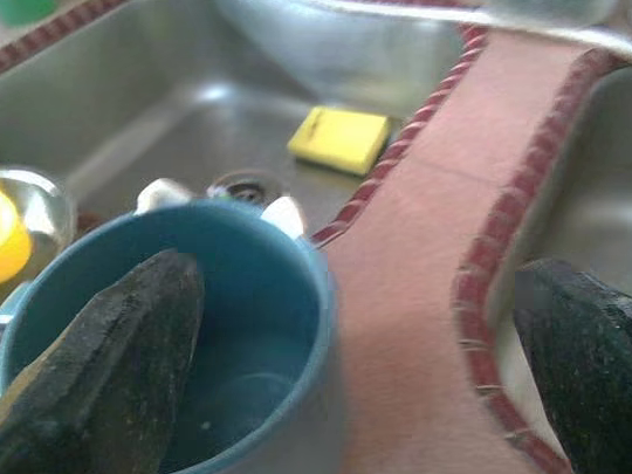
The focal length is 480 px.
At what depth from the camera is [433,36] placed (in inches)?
16.17

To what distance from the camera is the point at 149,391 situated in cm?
7.2

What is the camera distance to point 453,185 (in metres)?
0.267

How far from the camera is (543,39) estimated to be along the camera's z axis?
0.352m

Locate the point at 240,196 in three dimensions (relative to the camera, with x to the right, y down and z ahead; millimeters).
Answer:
(-84, -46, 530)

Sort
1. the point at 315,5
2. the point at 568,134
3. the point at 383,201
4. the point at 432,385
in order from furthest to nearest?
the point at 315,5 > the point at 568,134 > the point at 383,201 > the point at 432,385

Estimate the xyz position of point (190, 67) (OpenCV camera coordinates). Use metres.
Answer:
(-0.159, -0.214, 0.600)

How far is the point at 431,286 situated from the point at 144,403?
17.4cm

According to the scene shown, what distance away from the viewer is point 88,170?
54.6 centimetres

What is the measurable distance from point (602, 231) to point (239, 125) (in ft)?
1.407

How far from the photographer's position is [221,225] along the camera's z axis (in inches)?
5.78

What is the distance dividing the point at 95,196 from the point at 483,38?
431 millimetres

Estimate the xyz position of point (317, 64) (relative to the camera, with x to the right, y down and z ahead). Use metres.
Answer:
(0.002, -0.193, 0.531)

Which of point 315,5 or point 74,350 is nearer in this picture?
point 74,350

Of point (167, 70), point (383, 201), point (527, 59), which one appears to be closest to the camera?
point (383, 201)

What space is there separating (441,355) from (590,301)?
134mm

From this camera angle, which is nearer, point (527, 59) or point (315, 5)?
point (527, 59)

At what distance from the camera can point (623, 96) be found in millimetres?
344

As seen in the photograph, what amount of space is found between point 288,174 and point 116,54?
0.785 feet

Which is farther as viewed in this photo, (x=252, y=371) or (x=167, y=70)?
(x=167, y=70)

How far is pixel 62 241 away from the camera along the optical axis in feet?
0.817

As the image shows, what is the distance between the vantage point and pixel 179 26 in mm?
567

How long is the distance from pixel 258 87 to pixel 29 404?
1.915 feet
